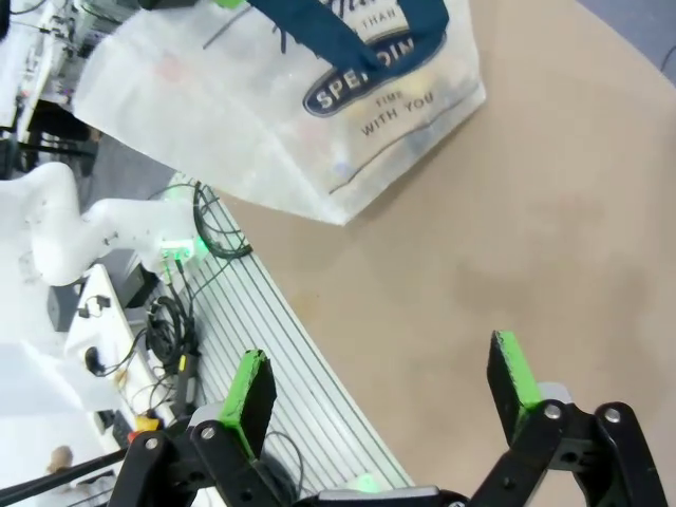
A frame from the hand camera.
The spot at pixel (x=552, y=338) or the spot at pixel (x=442, y=224), which one's closer?
A) the spot at pixel (x=442, y=224)
B) the spot at pixel (x=552, y=338)
B) the spot at pixel (x=552, y=338)

Range to the spot at pixel (x=341, y=361)?
A) 45 centimeters
B) 70 centimeters
A) 45 centimeters

Tell me how far into the scene the spot at pixel (x=655, y=320) sits, measured from the camera.
A) 49 centimeters
B) 28 centimeters
B) 28 centimeters

Give the depth of the spot at pixel (x=604, y=60) relative to the camera.
A) 91 centimeters
B) 29 centimeters
C) 52 centimeters
B) 29 centimeters

Can you see whether the spot at pixel (x=338, y=316) or the spot at pixel (x=470, y=374) is farther from the camera?
A) the spot at pixel (x=338, y=316)
B) the spot at pixel (x=470, y=374)
A) the spot at pixel (x=338, y=316)

Could you work out the distance between the spot at pixel (x=442, y=224) and the spot at pixel (x=470, y=374)?
A) 8 centimeters
B) 16 centimeters
B) 16 centimeters

The spot at pixel (x=341, y=361) from the spot at pixel (x=604, y=60), distance?
A) 91 centimeters
B) 182 centimeters
C) 23 centimeters
D) 46 centimeters
D) 46 centimeters

